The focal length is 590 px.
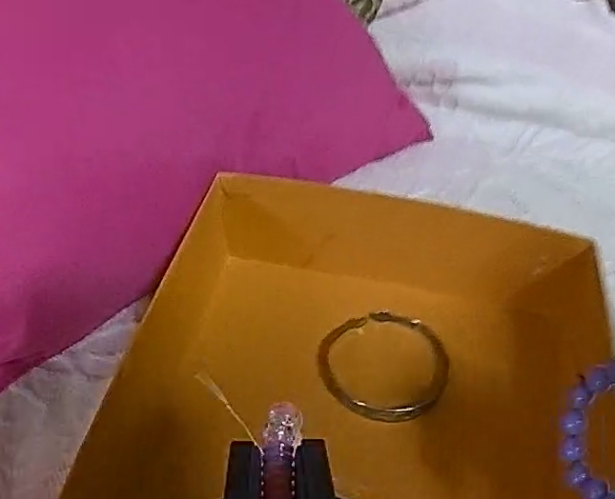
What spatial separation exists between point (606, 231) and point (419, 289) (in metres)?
0.178

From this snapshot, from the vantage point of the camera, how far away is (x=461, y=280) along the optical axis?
0.310 meters

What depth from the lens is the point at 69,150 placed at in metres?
0.248

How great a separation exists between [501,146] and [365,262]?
0.233 m

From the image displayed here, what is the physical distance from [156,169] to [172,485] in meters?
0.147

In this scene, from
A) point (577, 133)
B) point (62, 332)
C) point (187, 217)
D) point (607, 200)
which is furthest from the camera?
point (577, 133)

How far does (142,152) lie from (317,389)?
14.1 centimetres

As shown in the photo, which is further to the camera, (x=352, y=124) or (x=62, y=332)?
(x=352, y=124)

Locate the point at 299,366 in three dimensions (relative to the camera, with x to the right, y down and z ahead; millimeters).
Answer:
(-3, 57, 282)

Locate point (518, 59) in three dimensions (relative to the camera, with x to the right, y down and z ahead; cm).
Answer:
(21.1, -19.2, 53.9)

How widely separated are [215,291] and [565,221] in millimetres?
253

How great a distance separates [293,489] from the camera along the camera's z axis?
10.3cm

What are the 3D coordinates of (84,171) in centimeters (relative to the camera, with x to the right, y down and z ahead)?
(-10.1, -3.7, 25.3)

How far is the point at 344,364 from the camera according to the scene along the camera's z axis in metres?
0.282

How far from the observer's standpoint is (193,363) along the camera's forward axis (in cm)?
28.2

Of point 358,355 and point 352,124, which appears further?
point 352,124

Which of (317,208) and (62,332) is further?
(317,208)

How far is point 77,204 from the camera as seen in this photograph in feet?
0.825

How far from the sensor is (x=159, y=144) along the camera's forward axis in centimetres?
27.7

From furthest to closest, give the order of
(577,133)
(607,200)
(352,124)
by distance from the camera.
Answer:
(577,133) → (607,200) → (352,124)

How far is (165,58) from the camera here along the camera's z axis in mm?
286

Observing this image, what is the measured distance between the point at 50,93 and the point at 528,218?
0.314m

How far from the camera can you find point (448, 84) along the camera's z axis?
1.764ft
